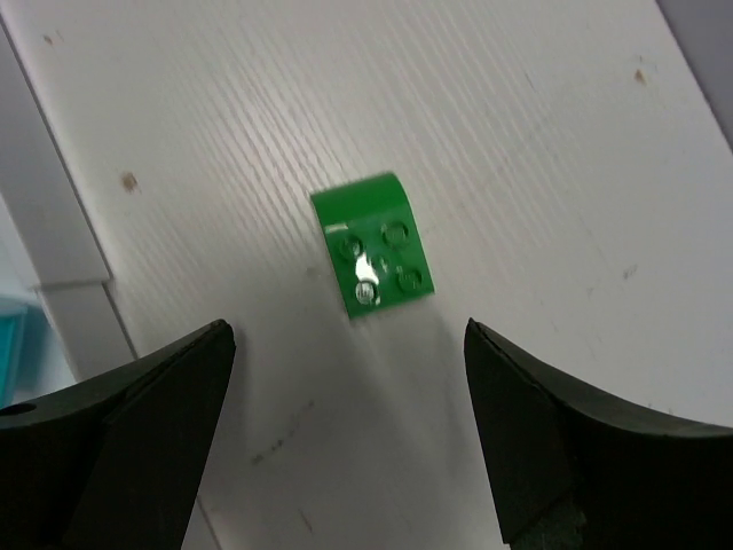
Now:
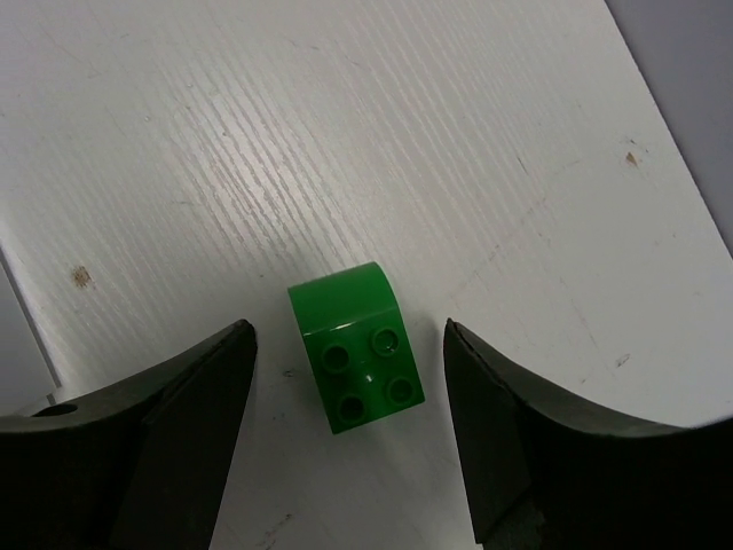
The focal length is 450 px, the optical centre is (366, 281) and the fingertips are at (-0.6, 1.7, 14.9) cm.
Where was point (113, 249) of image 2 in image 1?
[157, 157]
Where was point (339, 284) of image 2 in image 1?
[356, 190]
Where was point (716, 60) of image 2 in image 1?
out of view
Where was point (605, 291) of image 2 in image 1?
[612, 205]
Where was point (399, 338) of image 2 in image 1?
[410, 233]
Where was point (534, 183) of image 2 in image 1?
[541, 100]
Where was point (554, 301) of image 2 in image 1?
[561, 213]
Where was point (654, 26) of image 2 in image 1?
out of view
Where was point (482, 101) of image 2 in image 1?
[491, 21]
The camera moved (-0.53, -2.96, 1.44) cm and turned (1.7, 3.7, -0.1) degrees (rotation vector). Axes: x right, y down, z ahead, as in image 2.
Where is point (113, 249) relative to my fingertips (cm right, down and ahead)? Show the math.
In image 1: (157, 157)
Lens distortion: small
Without the rotation = (157, 157) rotated by (-1.7, -3.7, 0.1) degrees = (123, 167)
Parallax in y = 167 − 249 = -82 px
Pixels from centre = 167 − 281 = -114 px
Depth = (focal length × move down − pixels from centre × move ahead) / parallax = (450 × (-2.96) − (-114) × 1.44) / (-82) = (-1332 − (-164.16)) / (-82) = -1167.84 / (-82) = 14.2 cm
Right of the camera = (x − centre x) × depth / focal length = (113 − 366) × 14.2 / 450 = -8.0 cm
Down from the camera = (y − centre y) × depth / focal length = (249 − 281) × 14.2 / 450 = -1.0 cm
From the fingertips = (right, down, depth) − fingertips = (-8.0, -1.0, 14.2) − (-0.6, 1.7, 14.9) = (-7.4, -2.7, -0.7) cm
Between the fingers? no
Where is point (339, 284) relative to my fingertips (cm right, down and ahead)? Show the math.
In image 1: (356, 190)
Lens distortion: small
Without the rotation = (356, 190) rotated by (-1.7, -3.7, 0.1) degrees = (327, 203)
Parallax in y = 203 − 284 = -81 px
Pixels from centre = 203 − 281 = -78 px
Depth = (focal length × move down − pixels from centre × move ahead) / parallax = (450 × (-2.96) − (-78) × 1.44) / (-81) = (-1332 − (-112.32)) / (-81) = -1219.68 / (-81) = 15.1 cm
Right of the camera = (x − centre x) × depth / focal length = (339 − 366) × 15.1 / 450 = -0.9 cm
Down from the camera = (y − centre y) × depth / focal length = (284 − 281) × 15.1 / 450 = 0.1 cm
From the fingertips = (right, down, depth) − fingertips = (-0.9, 0.1, 15.1) − (-0.6, 1.7, 14.9) = (-0.3, -1.6, 0.2) cm
Between the fingers? maybe
